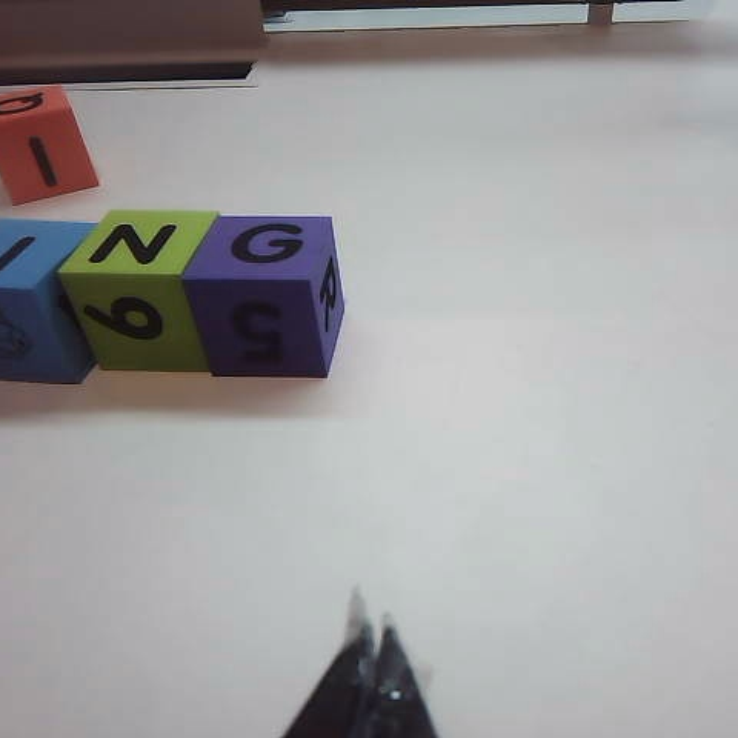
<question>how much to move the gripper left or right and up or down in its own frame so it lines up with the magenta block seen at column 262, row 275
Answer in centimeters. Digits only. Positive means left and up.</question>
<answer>[+6.3, -3.0]</answer>
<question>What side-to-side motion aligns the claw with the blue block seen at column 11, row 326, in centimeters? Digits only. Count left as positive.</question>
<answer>+16.7</answer>
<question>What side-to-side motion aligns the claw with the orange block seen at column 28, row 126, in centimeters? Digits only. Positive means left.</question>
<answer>+23.9</answer>
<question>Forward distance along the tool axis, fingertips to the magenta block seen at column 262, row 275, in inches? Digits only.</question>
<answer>7.3</answer>
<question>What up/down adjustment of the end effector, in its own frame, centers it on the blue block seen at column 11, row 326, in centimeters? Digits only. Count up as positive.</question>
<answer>-5.3</answer>
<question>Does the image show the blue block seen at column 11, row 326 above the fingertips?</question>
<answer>yes</answer>
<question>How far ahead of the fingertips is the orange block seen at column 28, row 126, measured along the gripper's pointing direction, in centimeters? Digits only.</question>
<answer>35.6</answer>
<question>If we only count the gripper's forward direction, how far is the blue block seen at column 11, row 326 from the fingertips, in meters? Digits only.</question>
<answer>0.184</answer>
